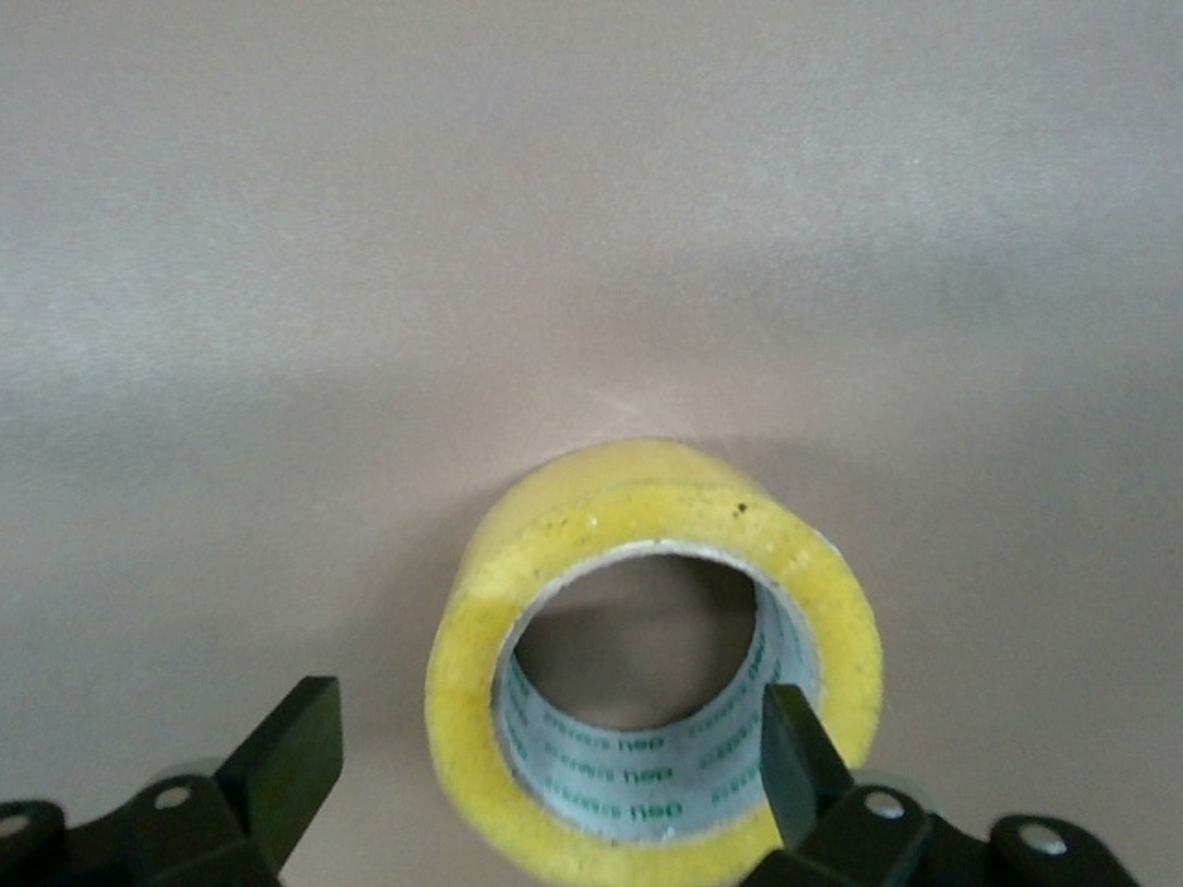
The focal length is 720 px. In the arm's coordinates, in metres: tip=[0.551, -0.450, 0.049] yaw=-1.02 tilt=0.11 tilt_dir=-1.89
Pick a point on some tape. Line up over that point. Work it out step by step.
Tape: at (588, 804)
Spot straight below the gripper: (550, 637)
Offset right in the picture ≈ 0.008 m
Offset up in the picture ≈ -0.026 m
Picture right, in the arm's axes = (cos(yaw), sin(yaw)) = (cos(-1.02), sin(-1.02)) = (0.523, -0.852)
Picture up, in the arm's axes = (-sin(yaw), cos(yaw)) = (0.852, 0.523)
Move = offset right × picture right + offset up × picture up = 0.008 × (0.523, -0.852) + (-0.026) × (0.852, 0.523) = (-0.018, -0.020) m
New position = tip + move = (0.551, -0.450) + (-0.018, -0.020) = (0.533, -0.470) m
Length of the move = √((-0.018)² + (-0.020)²) = 0.027 m
Lined up before the move (within 0.02 m)? 0.027 ≥ 0.02, so no
